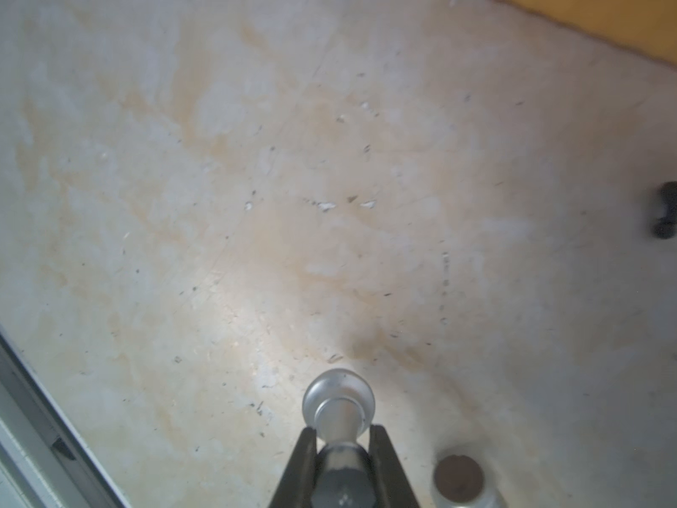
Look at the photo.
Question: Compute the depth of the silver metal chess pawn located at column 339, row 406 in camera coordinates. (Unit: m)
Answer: About 0.102 meters

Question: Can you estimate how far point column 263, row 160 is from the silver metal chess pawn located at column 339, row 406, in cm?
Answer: About 11.8 centimeters

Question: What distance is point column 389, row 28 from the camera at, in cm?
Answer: About 14.8 centimeters

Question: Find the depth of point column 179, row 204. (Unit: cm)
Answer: About 15.8 centimeters

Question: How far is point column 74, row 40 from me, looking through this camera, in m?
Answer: About 0.164 meters

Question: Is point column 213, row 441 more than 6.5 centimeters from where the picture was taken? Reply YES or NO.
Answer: YES

